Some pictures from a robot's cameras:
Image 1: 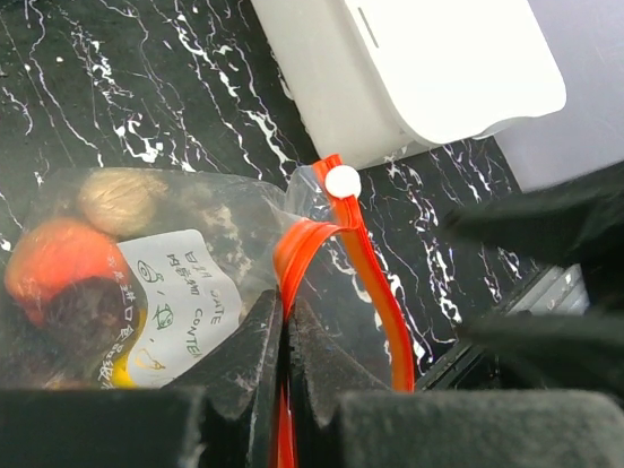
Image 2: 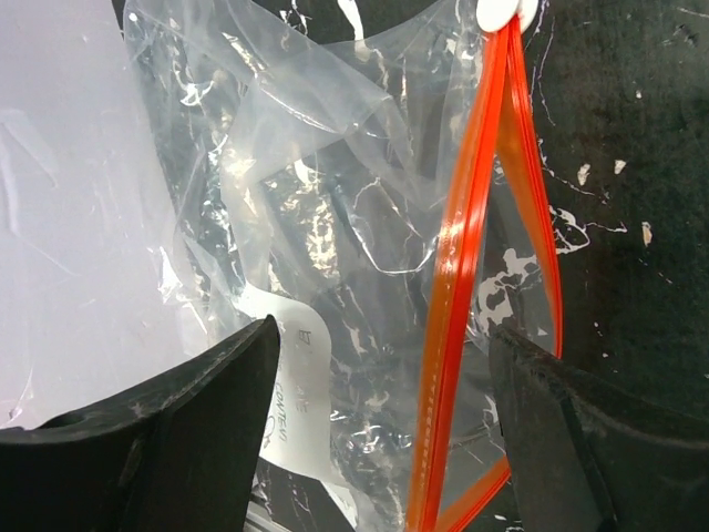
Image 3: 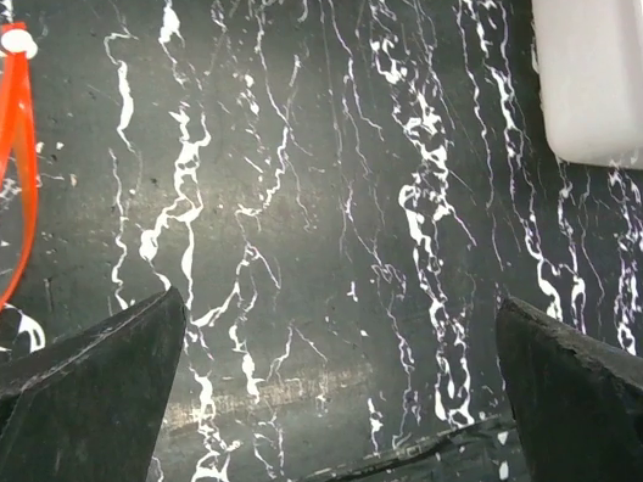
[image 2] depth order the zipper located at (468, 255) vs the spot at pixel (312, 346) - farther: The spot at pixel (312, 346).
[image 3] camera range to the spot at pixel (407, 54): 18 inches.
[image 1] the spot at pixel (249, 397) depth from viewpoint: 3 inches.
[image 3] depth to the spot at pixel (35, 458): 3 inches.
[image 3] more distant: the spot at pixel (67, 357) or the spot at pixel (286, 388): The spot at pixel (286, 388).
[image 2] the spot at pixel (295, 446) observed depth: 7 inches.
